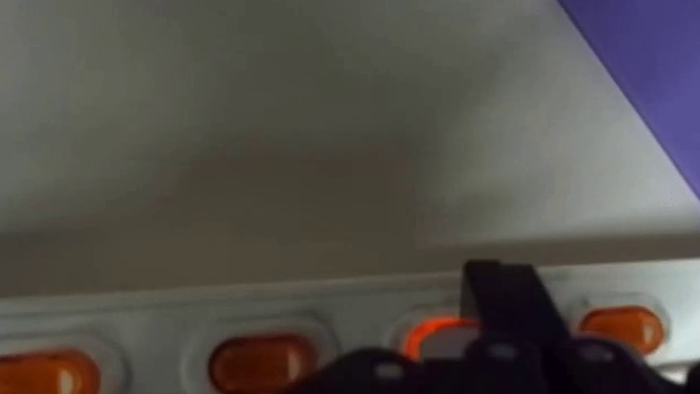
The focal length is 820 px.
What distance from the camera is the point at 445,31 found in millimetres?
229

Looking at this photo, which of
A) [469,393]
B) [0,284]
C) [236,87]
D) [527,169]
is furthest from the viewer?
[527,169]

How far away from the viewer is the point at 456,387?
0.125m

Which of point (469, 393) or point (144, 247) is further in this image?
point (144, 247)

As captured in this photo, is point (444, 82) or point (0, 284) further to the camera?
point (444, 82)

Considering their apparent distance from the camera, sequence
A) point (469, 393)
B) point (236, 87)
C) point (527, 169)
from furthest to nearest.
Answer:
point (527, 169), point (236, 87), point (469, 393)

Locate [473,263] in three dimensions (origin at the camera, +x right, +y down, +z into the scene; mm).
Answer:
(25, 14, 167)

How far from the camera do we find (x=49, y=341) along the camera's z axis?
146 millimetres

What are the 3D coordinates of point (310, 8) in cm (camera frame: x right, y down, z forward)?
(-1.0, -4.9, 21.7)

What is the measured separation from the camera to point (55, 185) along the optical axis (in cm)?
19.0

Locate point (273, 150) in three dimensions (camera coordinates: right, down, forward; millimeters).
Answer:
(-19, -12, 208)

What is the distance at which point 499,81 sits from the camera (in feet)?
0.763

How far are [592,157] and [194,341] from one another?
13.6 cm

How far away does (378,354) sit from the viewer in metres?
0.121

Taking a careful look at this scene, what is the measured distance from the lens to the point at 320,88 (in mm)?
215

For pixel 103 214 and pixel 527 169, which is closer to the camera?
pixel 103 214

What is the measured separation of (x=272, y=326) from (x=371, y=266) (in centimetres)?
5.6

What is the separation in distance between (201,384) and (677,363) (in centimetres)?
11.2

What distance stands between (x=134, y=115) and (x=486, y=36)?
0.330ft

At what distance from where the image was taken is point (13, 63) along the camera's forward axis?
0.628ft

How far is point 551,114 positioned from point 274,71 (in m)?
0.082

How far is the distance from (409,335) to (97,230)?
7.7cm

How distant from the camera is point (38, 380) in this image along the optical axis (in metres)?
0.144
